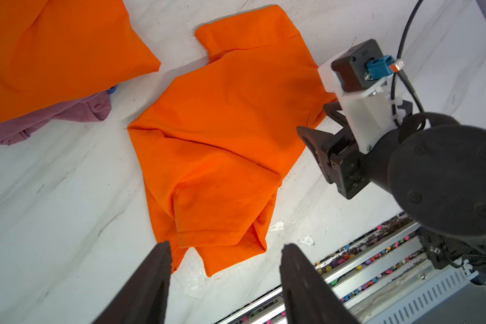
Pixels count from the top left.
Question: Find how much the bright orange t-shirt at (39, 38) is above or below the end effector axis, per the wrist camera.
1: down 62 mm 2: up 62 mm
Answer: 2: up 62 mm

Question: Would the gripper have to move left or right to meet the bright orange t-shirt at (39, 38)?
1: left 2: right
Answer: 1: left

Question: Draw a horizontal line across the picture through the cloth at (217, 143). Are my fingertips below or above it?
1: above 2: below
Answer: 2: below

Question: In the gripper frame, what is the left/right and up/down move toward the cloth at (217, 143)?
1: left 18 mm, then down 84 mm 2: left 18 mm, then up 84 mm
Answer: 1: left 18 mm, then down 84 mm

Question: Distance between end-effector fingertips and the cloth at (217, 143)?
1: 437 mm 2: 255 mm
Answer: 2: 255 mm

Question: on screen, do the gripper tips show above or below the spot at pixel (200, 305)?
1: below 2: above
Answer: 2: above

